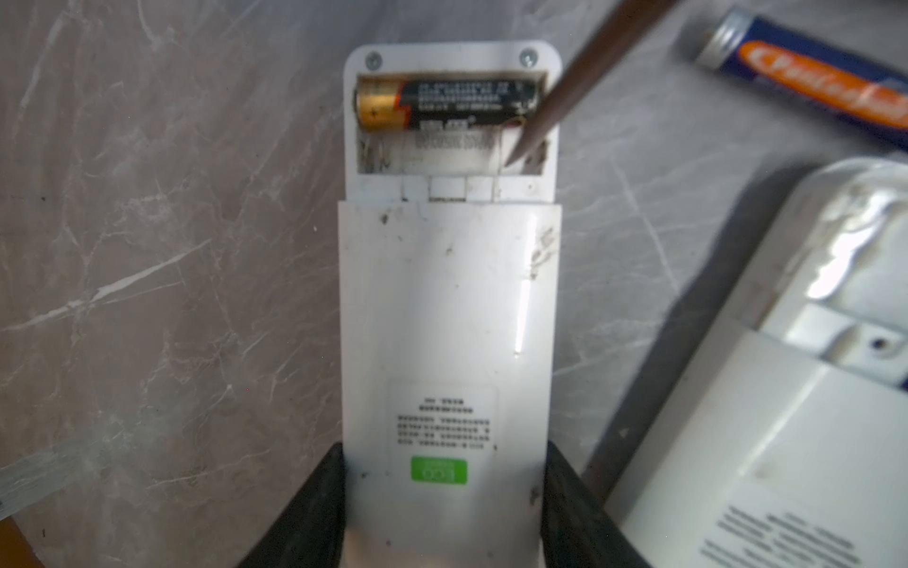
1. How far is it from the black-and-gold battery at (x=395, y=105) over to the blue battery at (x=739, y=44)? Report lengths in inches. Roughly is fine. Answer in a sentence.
The vector from the black-and-gold battery at (x=395, y=105) to the blue battery at (x=739, y=44) has a length of 3 inches.
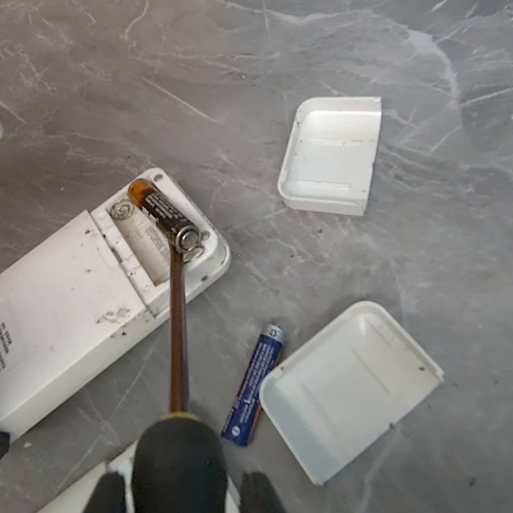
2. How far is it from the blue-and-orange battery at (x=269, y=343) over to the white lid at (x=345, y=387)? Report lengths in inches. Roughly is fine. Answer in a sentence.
The vector from the blue-and-orange battery at (x=269, y=343) to the white lid at (x=345, y=387) has a length of 1 inch.
